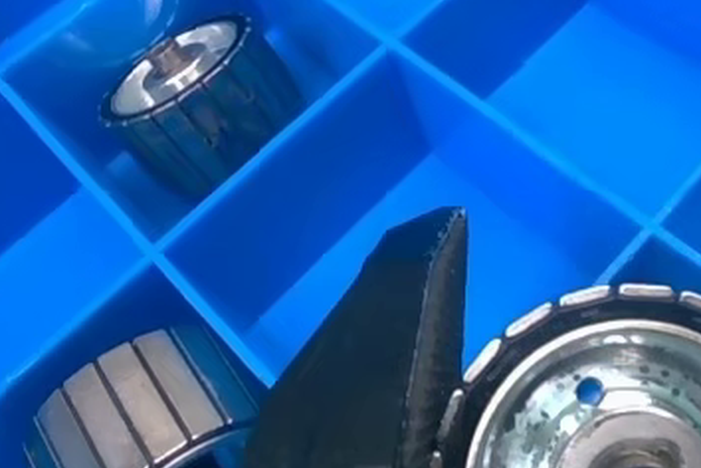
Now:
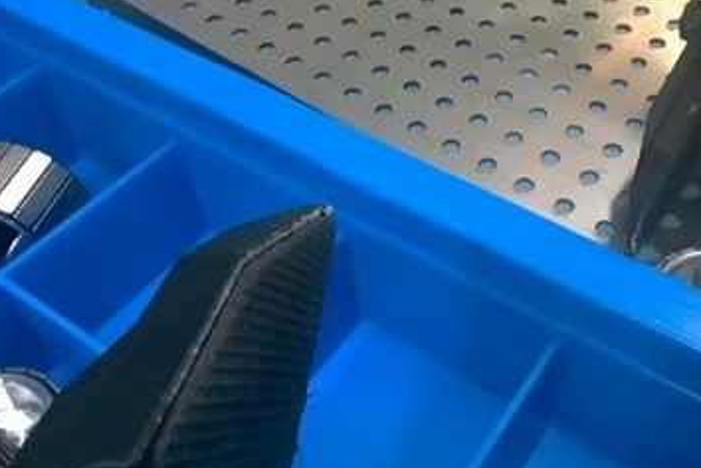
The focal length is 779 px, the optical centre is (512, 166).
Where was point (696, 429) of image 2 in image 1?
out of view
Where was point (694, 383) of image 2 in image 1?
out of view
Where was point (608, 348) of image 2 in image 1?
out of view
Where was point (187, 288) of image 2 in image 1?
on the gripper
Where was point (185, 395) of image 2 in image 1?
on the gripper
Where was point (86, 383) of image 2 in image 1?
on the gripper
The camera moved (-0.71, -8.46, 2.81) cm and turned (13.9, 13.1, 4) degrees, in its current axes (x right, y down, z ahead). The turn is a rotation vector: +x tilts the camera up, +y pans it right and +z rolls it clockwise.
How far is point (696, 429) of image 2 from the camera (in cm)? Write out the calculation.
In image 1: out of view, so can't triangulate
Depth ≈ 15.1 cm
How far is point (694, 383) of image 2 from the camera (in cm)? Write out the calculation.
In image 1: out of view, so can't triangulate
Depth ≈ 14.4 cm
